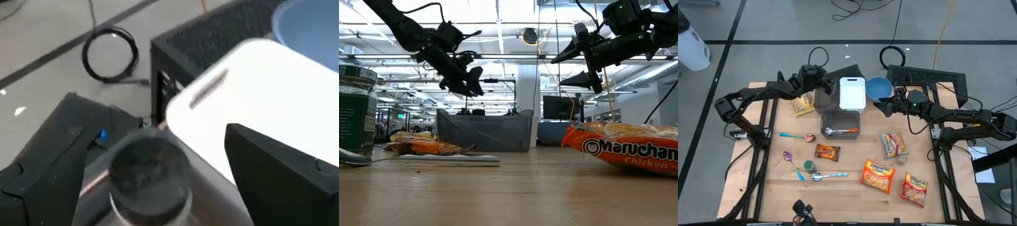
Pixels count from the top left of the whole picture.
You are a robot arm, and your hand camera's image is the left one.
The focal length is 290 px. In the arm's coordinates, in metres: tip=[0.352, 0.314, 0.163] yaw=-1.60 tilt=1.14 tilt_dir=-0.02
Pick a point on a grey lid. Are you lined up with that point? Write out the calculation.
Grey lid: at (147, 175)
Spot straight below the gripper: (151, 188)
Gap right in the picture: about -0.002 m
Gap up in the picture: about 0.006 m
Picture right, in the arm's axes = (cos(yaw), sin(yaw)) = (cos(-1.60), sin(-1.60)) = (-0.029, -1.000)
Picture up, in the arm's axes = (-sin(yaw), cos(yaw)) = (1.000, -0.029)
Move = gap right * picture right + gap up * picture up = -0.002 * (-0.029, -1.000) + 0.006 * (1.000, -0.029) = (0.006, 0.002) m
Target = tip + move = (0.352, 0.314) + (0.006, 0.002) = (0.358, 0.316) m
Length of the move = sqrt(0.006^2 + 0.002^2) = 0.006 m
Lined up (within 0.02 m)? 0.006 < 0.02, so yes
